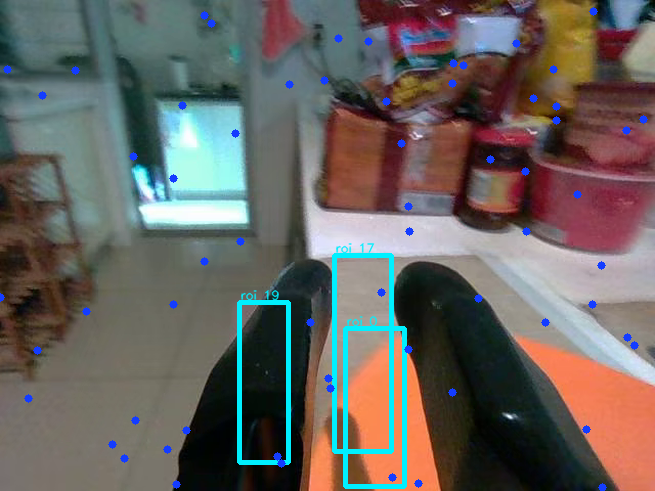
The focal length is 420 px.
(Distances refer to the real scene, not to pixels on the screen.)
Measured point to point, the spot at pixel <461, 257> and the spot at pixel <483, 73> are 21.0cm apart.
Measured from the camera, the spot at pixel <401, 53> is 44.8cm away.
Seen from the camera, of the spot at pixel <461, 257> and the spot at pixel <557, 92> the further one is the spot at pixel <557, 92>.
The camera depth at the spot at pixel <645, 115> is 37.8cm.
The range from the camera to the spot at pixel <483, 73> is 44.8cm.
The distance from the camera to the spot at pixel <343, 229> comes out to 46.9cm.
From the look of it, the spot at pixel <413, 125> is 47.2cm from the camera.
